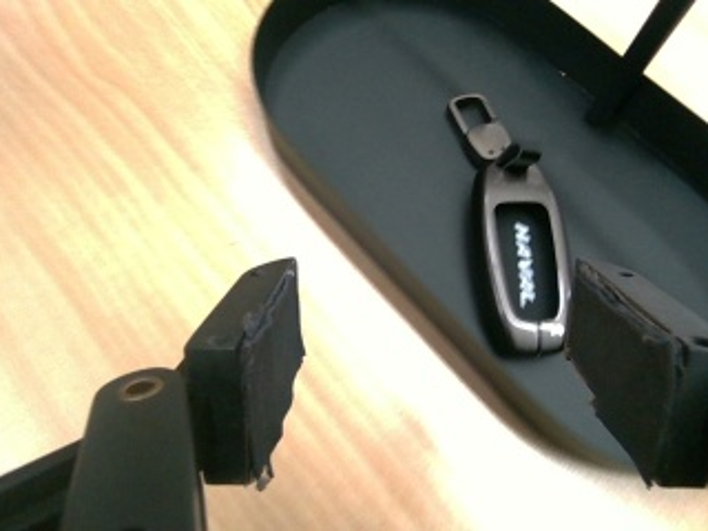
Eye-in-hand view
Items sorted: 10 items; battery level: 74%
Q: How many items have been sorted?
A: 10 items have been sorted.
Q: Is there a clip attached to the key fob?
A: Yes, a metal clip is attached to one end of the key fob.
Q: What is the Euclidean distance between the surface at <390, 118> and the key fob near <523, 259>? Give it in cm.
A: roughly 10.0 cm
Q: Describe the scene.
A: A dark tray with rounded ends and a raised rim sits on a light wood-grain surface. Inside it lies a key fob with a metallic grey frame and a clip. Two black gripper fingers with worn pads reach in from the lower left and right.
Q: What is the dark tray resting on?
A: The dark tray is on a light wood-grain surface.
